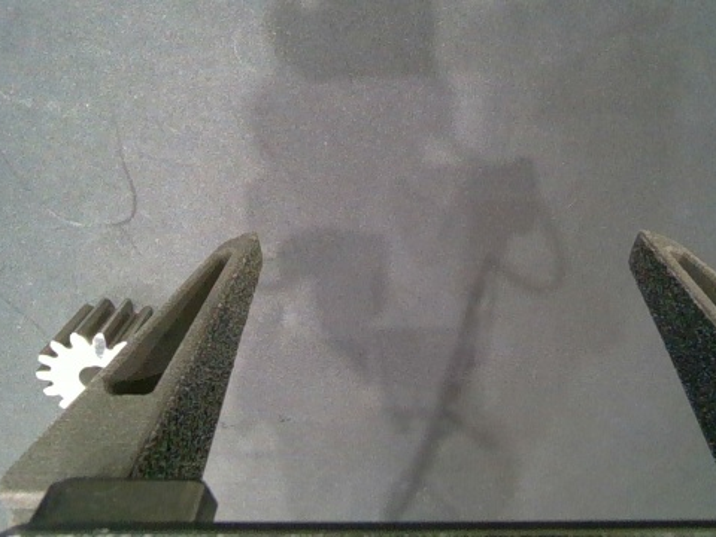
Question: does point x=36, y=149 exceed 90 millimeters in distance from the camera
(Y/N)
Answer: Y.

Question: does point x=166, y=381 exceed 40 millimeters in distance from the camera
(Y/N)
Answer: Y.

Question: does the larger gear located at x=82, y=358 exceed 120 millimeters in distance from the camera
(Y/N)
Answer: Y.

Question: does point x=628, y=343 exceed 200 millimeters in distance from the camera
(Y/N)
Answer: Y.

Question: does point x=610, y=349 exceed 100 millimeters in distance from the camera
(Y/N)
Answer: Y.

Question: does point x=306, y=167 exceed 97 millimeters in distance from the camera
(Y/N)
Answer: Y.

